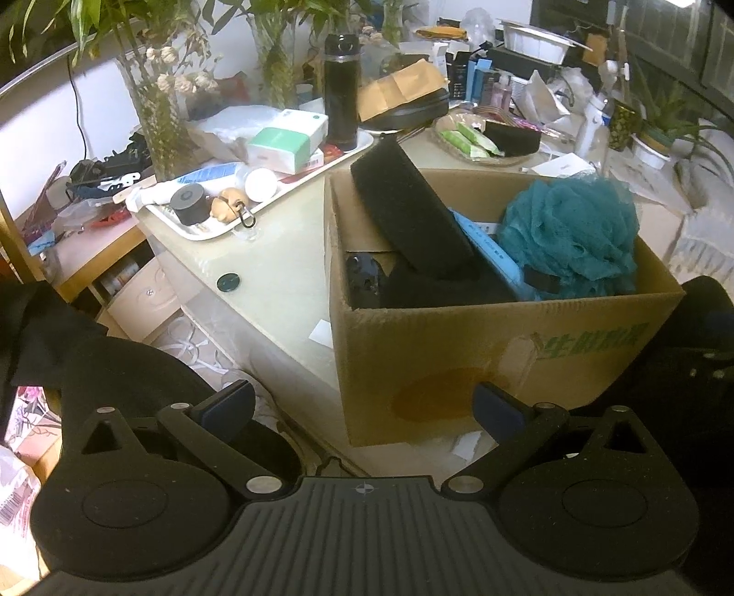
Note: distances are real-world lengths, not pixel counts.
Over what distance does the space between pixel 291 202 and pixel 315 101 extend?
49.9 cm

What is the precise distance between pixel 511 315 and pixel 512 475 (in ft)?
0.376

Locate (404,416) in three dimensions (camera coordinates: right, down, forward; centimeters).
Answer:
(2.9, 7.7, 22.7)

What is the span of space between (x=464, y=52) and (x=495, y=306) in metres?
0.920

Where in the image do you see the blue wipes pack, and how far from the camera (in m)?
(491,248), 0.243 m

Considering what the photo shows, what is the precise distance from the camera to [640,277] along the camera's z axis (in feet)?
0.727

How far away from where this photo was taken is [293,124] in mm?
518

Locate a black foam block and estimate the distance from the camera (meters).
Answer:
[413, 211], 0.248 meters

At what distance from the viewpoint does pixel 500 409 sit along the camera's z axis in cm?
10.9

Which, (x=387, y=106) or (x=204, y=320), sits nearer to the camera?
(x=387, y=106)

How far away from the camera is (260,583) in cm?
3.5

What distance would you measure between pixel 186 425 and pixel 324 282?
0.338 metres

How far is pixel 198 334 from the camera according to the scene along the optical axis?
0.856m

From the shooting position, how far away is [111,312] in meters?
0.677

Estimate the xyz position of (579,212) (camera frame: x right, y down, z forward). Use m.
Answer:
(0.156, -0.067, 0.205)

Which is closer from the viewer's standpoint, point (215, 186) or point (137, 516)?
point (137, 516)

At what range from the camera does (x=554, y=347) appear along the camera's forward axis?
191 millimetres

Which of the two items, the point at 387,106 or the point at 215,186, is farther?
the point at 387,106

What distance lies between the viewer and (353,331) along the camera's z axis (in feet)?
0.537
